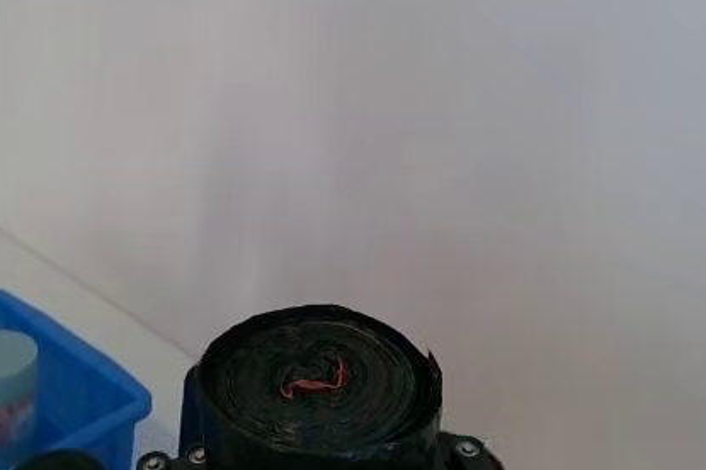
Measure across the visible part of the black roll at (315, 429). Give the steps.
Actual size ≈ 4.1 cm
Edges: (203, 429), (438, 429)
Apparent size = 438 − 203 = 235 px
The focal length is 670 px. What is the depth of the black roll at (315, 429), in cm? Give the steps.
Distance = focal length × actual size ÷ apparent size = 670 × 4.1 ÷ 235 = 11.7 cm
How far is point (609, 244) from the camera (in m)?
0.333
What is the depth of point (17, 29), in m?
0.617
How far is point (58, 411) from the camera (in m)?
0.440
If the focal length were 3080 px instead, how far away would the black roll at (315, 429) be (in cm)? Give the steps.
Distance = focal length × actual size ÷ apparent size = 3080 × 4.1 ÷ 235 = 53.7 cm
